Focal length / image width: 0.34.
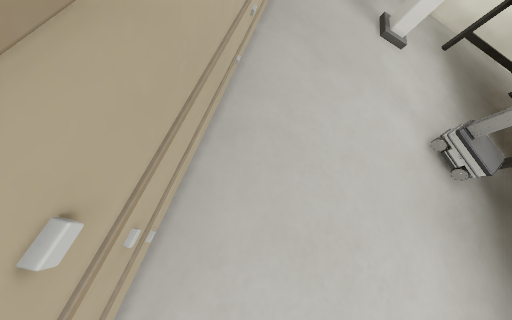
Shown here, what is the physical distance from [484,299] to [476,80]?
3.123m

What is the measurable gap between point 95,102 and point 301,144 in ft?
3.996

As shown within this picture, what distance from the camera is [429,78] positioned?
2.330 meters

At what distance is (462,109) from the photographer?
7.694 feet

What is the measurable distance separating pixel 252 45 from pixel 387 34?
6.016 feet

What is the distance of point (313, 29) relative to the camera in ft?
6.008

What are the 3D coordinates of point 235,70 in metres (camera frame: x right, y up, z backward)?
(-0.142, 0.618, -1.320)

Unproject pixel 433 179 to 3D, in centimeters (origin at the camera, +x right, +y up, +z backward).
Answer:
(153.9, -16.9, -165.8)

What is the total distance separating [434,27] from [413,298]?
13.017ft

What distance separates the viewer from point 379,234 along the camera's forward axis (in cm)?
125.4

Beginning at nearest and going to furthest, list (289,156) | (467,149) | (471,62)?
(289,156) → (467,149) → (471,62)

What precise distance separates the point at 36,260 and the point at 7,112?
12.6 cm

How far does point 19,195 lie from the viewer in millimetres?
127

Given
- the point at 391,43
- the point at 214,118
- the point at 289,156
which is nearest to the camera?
the point at 214,118

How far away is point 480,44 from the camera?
2657mm

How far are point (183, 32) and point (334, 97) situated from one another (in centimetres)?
155.4

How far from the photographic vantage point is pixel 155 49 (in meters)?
0.215

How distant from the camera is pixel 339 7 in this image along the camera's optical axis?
85.45 inches

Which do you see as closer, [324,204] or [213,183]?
[213,183]

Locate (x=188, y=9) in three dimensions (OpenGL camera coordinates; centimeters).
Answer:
(-9.0, 20.0, -25.4)

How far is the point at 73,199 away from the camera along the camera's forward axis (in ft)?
0.602

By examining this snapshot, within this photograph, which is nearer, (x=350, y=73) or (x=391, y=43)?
(x=350, y=73)

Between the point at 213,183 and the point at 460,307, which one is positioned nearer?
the point at 213,183
